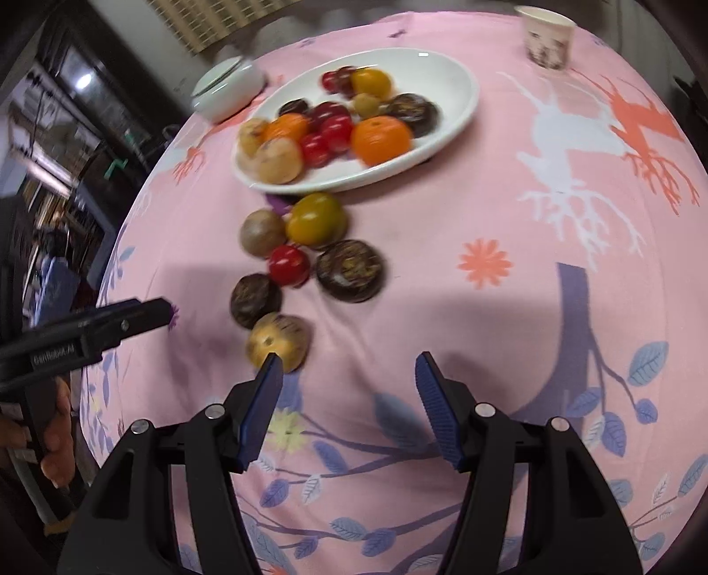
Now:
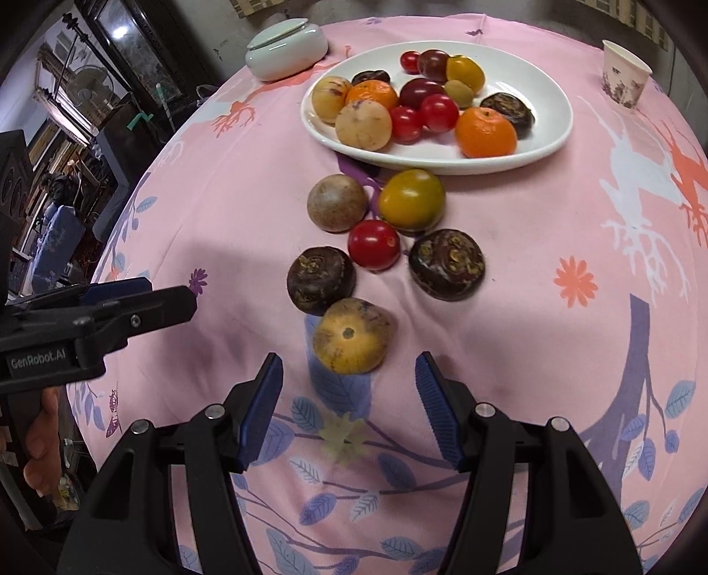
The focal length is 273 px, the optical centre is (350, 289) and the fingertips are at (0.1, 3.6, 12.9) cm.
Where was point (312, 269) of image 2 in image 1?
[245, 293]
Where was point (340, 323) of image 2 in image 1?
[263, 334]
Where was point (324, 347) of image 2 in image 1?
[251, 355]
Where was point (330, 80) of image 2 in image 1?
[249, 124]
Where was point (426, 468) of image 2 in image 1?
[355, 453]
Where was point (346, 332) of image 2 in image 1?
[267, 341]
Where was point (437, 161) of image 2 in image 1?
[339, 179]
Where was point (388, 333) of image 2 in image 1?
[302, 337]
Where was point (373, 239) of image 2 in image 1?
[283, 261]
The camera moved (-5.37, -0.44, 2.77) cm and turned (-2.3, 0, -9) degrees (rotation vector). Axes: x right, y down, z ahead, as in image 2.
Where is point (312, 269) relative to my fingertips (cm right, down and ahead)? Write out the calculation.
In image 1: (245, 293)
Lens distortion: too large to triangulate
Depth ≈ 16.2 cm
Right of the camera = (x − centre x) × depth / focal length = (312 − 350) × 16.2 / 273 = -2.3 cm
Down from the camera = (y − centre y) × depth / focal length = (269 − 289) × 16.2 / 273 = -1.2 cm
From the fingertips = (right, down, depth) − fingertips = (-2.3, -1.2, 16.2) − (0.1, 3.6, 12.9) = (-2.4, -4.8, 3.3) cm
Between the fingers? no
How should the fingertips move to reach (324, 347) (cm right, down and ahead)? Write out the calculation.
In image 1: (251, 355)
Lens distortion: too large to triangulate
Depth ≈ 13.2 cm
Right of the camera = (x − centre x) × depth / focal length = (324 − 350) × 13.2 / 273 = -1.3 cm
Down from the camera = (y − centre y) × depth / focal length = (347 − 289) × 13.2 / 273 = 2.8 cm
From the fingertips = (right, down, depth) − fingertips = (-1.3, 2.8, 13.2) − (0.1, 3.6, 12.9) = (-1.4, -0.8, 0.3) cm
Between the fingers? yes
